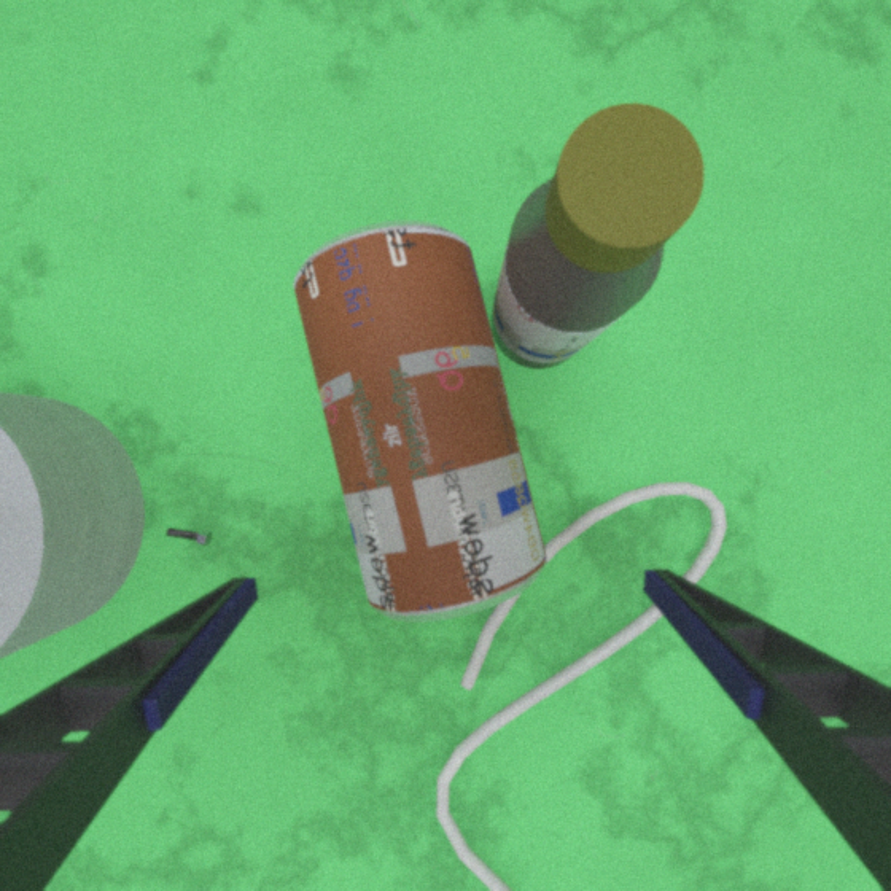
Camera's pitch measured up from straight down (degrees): 2 deg
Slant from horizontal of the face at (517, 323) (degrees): 90 deg
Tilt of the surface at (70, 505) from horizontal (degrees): 90 deg
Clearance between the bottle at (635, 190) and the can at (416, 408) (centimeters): 0.5 cm
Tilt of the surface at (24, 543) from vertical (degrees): 90 deg
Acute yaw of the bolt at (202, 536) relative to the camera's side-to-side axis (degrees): 9 deg
